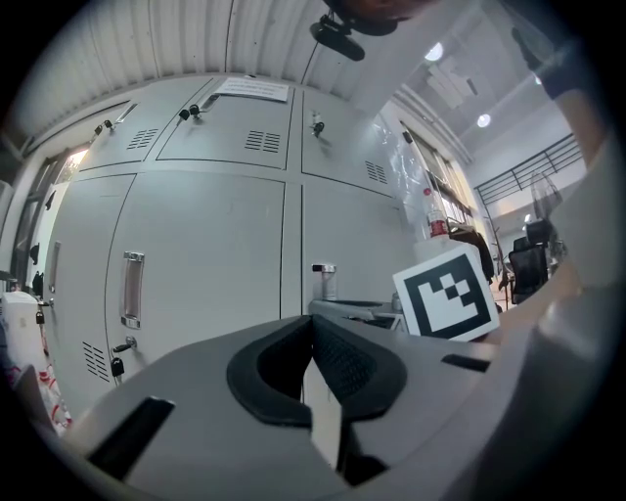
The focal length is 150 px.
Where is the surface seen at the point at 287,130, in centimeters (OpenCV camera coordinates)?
(-5.6, -26.9, 29.0)

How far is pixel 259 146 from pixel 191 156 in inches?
5.27

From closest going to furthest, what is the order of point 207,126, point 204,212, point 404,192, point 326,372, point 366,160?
point 326,372 < point 204,212 < point 207,126 < point 366,160 < point 404,192

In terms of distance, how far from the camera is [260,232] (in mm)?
215

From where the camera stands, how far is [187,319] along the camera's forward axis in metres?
0.15

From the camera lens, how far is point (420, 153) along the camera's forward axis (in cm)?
240.0

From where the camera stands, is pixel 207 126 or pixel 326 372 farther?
pixel 207 126

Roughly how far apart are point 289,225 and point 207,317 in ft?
0.59

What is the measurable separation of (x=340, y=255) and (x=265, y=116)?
1.214 ft

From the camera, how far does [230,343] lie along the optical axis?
64 mm

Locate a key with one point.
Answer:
(115, 365)

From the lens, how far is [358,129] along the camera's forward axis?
0.39 metres

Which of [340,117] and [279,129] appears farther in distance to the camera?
[340,117]

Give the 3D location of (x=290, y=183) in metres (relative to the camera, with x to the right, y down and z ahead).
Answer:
(-0.037, -0.114, 0.255)

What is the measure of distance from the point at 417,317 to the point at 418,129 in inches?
197.17

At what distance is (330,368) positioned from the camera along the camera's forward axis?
0.256ft

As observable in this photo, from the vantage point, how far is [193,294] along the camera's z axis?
16.1 centimetres

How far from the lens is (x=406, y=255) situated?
312 mm
